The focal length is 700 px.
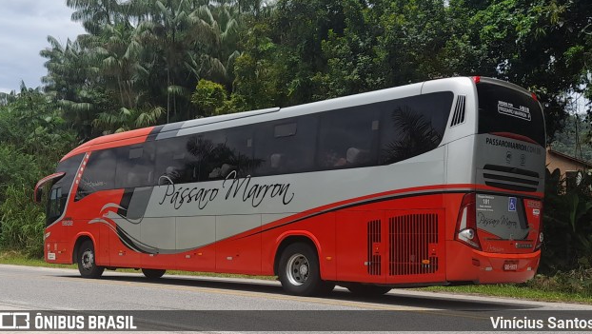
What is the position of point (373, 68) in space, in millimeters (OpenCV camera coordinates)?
(2646, -3376, 23818)

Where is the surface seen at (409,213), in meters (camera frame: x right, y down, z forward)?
(1.85, 0.76, 11.36)

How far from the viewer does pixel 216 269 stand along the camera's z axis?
14.9 meters

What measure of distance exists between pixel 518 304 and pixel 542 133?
306 centimetres

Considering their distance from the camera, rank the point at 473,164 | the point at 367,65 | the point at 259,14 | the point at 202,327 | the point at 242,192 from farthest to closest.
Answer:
the point at 259,14
the point at 367,65
the point at 242,192
the point at 473,164
the point at 202,327

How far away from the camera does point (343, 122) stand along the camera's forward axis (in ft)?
41.9

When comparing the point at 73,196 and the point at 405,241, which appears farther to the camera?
the point at 73,196

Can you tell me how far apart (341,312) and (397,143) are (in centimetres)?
312

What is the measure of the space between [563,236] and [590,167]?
244 centimetres

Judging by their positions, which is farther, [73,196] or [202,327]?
[73,196]

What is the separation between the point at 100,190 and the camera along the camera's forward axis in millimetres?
18287

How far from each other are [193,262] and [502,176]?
287 inches

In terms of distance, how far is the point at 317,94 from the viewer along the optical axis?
1055 inches

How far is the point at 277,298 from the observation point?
12.5m

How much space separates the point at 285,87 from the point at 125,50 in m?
18.5

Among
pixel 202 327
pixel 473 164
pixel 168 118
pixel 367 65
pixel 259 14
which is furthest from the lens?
pixel 168 118

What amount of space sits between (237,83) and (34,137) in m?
20.9

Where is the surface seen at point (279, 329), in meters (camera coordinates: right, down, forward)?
(-0.20, 2.00, 8.58)

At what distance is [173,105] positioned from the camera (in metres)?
44.6

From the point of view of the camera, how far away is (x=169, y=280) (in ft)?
59.6

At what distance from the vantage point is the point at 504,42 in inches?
805

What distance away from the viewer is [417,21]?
22.9 meters

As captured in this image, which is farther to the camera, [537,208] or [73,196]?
[73,196]
